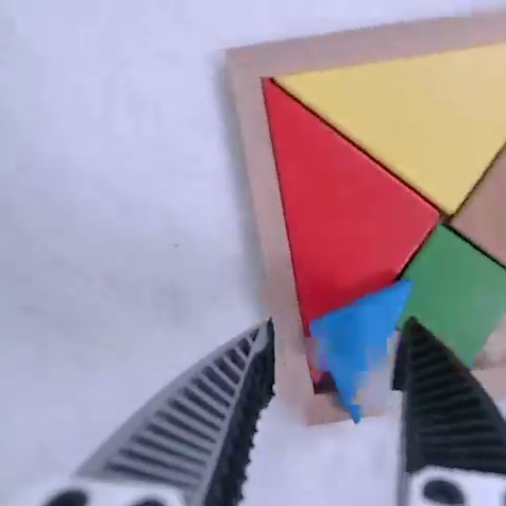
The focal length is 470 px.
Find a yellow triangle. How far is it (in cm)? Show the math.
Position in the image: (429, 117)
Edge pixels: (427, 54), (451, 213)
Apparent size = √((451 − 427)² + (213 − 54)²) = 161 px
Actual size ≈ 4.9 cm
Distance = focal length × actual size / apparent size = 470 × 4.9 / 161 = 14.3 cm
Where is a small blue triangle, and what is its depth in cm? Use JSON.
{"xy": [361, 337], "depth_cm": 13.6}
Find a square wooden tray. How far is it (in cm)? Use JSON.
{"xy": [265, 190], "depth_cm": 14.9}
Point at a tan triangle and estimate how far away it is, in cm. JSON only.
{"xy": [498, 216], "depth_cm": 15.1}
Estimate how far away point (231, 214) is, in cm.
15.8
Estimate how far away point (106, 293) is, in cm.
15.9
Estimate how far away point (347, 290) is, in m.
0.152
